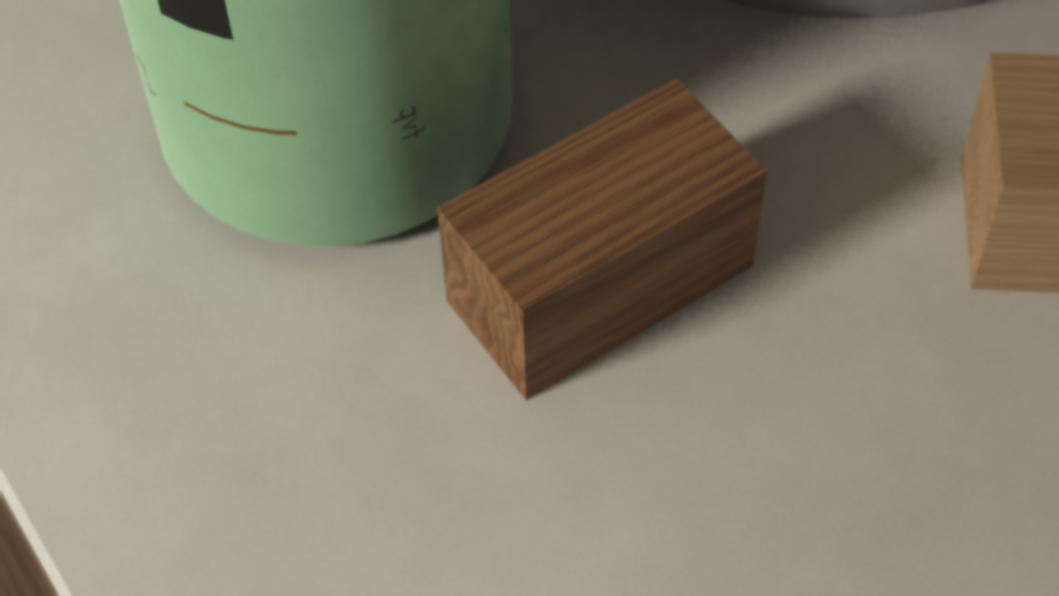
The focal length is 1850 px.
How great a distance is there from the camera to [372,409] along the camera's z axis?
41.6cm

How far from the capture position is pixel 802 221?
0.44m

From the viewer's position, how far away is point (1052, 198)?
40.1 cm

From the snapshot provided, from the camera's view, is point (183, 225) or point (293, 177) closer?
point (293, 177)

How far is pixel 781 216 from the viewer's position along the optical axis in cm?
44.4

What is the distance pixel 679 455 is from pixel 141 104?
0.17 meters

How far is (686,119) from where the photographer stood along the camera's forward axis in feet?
1.36

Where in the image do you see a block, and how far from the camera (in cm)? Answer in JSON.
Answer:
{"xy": [600, 236], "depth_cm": 39.7}

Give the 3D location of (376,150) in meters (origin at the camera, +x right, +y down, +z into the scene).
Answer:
(-0.034, -0.033, 0.409)

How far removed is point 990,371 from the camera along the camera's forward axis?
0.42 metres

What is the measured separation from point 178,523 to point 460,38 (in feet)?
0.40

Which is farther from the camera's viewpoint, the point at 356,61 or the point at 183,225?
the point at 183,225

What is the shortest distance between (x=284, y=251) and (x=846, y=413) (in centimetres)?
13.7

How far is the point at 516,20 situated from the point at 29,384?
0.513 feet

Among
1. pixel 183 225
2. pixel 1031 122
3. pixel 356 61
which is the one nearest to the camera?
pixel 356 61

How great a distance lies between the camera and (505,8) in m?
0.42

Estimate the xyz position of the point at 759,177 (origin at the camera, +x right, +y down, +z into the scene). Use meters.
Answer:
(0.050, -0.027, 0.406)

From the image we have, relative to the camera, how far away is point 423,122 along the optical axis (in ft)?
1.34
